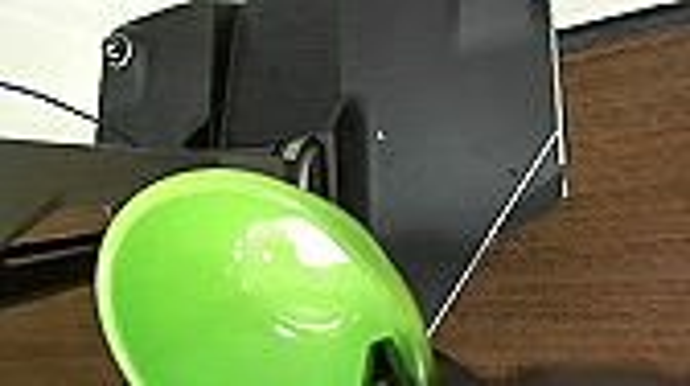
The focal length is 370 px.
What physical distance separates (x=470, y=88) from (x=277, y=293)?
32.0cm

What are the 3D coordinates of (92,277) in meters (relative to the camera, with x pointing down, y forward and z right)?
(0.058, 0.252, -0.171)

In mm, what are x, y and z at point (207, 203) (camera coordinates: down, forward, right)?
(4, 146, -54)

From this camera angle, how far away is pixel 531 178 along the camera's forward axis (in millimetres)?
374

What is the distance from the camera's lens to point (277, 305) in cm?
16.9

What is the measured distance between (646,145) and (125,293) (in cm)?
71.8

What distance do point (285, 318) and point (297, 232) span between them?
41 mm

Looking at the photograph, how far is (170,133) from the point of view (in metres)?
0.528

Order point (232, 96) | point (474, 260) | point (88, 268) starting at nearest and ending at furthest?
point (88, 268)
point (474, 260)
point (232, 96)

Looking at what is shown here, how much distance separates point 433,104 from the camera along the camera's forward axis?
40.4 cm

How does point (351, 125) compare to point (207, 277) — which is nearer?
point (207, 277)

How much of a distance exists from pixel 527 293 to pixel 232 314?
607 millimetres

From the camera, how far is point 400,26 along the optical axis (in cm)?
42.0

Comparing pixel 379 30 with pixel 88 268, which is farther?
pixel 379 30

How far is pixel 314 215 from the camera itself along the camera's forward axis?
118 millimetres

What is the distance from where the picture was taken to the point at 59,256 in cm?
24.1

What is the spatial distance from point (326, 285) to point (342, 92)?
31.2 cm

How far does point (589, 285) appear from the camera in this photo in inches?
23.85

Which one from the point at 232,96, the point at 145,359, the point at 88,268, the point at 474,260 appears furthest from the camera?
the point at 232,96

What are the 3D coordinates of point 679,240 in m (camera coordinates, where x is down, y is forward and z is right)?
(0.072, 0.559, 0.507)

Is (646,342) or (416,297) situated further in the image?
(646,342)

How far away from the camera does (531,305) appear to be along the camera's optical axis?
2.075 ft

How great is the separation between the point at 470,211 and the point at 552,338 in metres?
0.398
